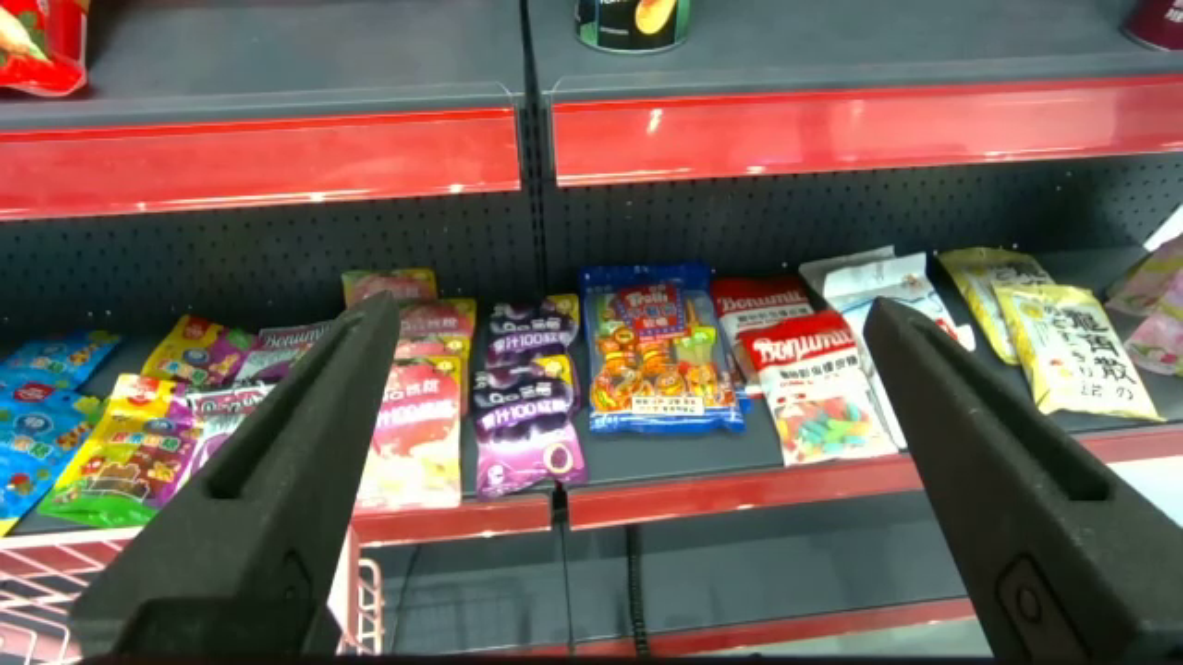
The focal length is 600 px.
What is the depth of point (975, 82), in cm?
30.4
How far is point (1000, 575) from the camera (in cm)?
8.7
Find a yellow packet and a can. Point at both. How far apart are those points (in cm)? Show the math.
Yellow packet: at (1078, 368), depth ≈ 68.7 cm
Can: at (631, 34), depth ≈ 32.2 cm
Gap in the image plane ≈ 56.6 cm
Depth gap = 68.7 - 32.2 = 36.5 cm
Straight-line distance = sqrt(gap in the image plane^2 + depth gap^2) = sqrt(56.6^2 + 36.5^2) = 67.3 cm
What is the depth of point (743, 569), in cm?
95.5
